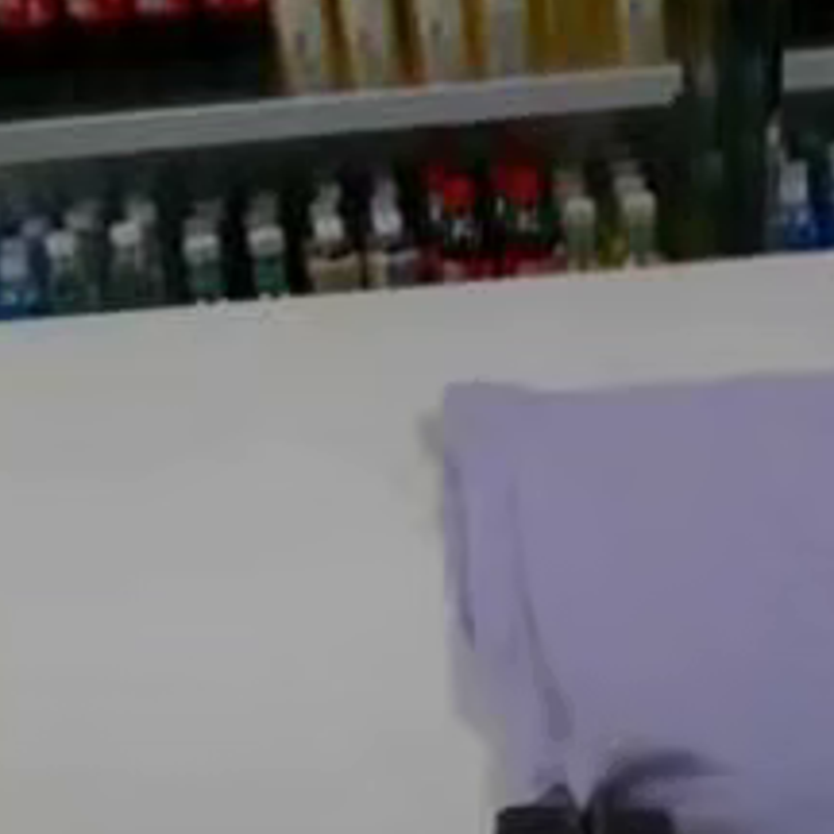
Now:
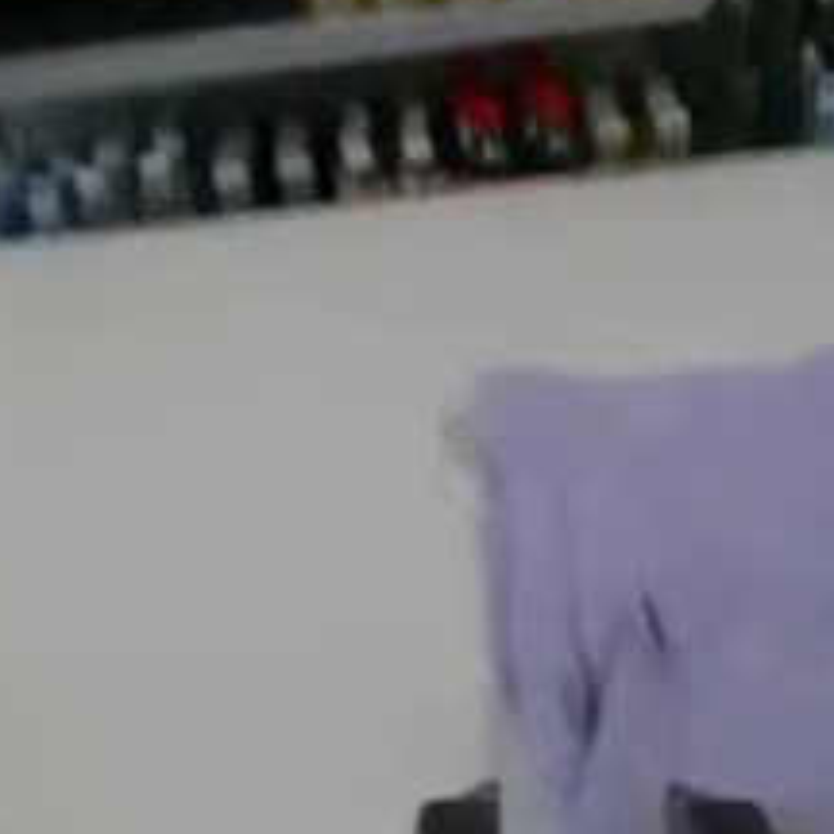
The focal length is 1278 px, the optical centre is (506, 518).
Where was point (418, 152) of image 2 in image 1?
[389, 227]
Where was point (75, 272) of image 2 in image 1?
[51, 346]
